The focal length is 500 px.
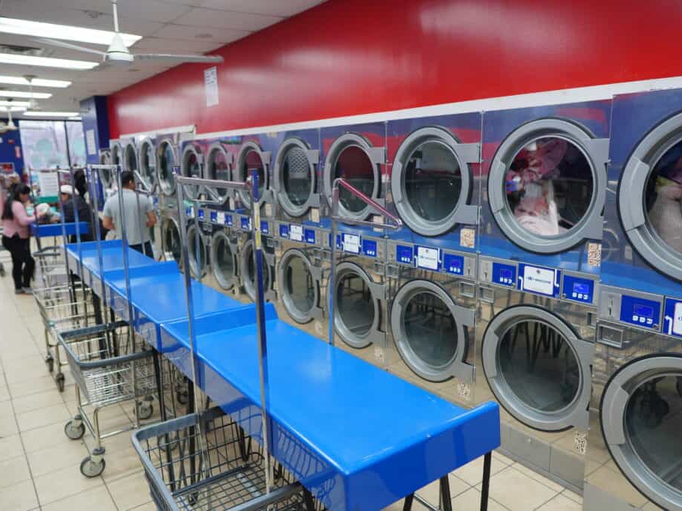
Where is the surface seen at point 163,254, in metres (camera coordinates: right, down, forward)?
(-2.08, -0.02, 5.90)

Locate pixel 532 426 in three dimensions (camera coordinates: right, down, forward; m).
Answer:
(1.05, 0.94, 2.73)

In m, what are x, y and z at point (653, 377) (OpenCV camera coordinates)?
(1.28, 0.50, 2.05)

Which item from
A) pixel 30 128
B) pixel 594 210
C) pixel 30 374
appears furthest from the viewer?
pixel 30 128

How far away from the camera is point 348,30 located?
165 inches

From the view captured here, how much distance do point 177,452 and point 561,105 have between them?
2901 millimetres

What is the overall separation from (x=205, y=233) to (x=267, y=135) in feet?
5.76

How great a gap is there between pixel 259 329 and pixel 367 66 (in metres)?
3.10

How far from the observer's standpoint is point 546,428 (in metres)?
2.66

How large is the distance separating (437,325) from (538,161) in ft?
4.38

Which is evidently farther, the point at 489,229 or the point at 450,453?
the point at 489,229

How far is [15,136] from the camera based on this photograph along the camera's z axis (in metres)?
14.6

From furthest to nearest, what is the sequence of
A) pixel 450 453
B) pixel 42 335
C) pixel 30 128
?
pixel 30 128, pixel 42 335, pixel 450 453

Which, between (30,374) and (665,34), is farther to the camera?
(30,374)

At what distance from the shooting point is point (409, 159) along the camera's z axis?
10.6 feet

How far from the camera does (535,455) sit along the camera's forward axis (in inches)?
110

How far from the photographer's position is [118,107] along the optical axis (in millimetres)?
9952

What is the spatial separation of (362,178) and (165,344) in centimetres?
192

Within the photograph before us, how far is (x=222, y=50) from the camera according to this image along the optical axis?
6057 mm

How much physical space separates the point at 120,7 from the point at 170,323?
332 cm

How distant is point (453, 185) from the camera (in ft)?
10.4

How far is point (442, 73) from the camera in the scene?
3.48m

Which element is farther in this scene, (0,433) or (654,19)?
(0,433)
